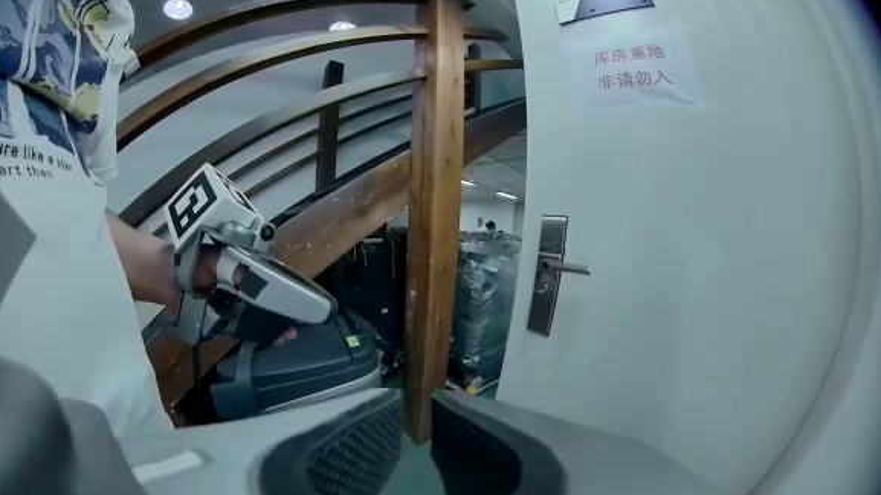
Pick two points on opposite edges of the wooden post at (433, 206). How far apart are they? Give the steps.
True size ~ 18.8 cm
Edge pixels: (410, 206), (460, 208)
Apparent size = sqrt((460 - 410)**2 + (208 - 206)**2) = 50 px
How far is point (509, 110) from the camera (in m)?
1.206
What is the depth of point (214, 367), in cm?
53.1
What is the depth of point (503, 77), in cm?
221.3
